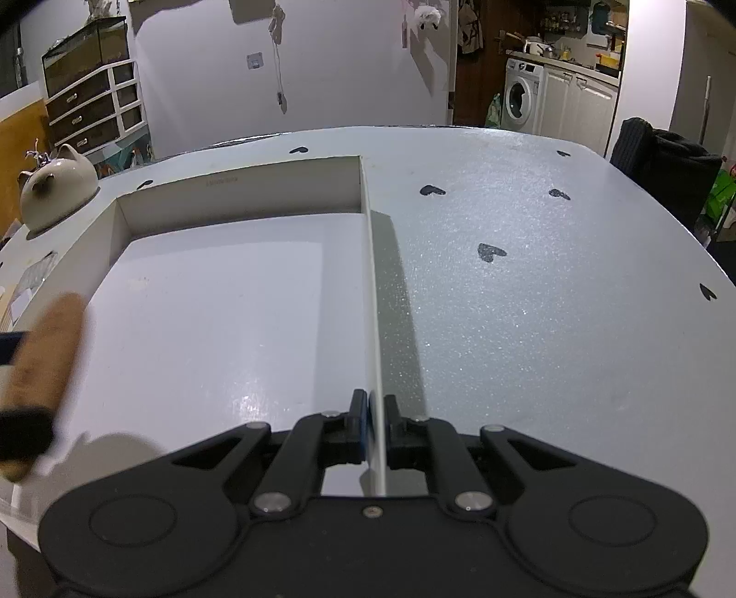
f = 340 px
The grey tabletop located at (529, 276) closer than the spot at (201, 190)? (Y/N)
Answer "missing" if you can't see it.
Y
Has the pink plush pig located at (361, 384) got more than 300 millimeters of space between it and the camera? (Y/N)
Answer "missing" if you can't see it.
missing
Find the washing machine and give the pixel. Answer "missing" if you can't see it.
(525, 99)
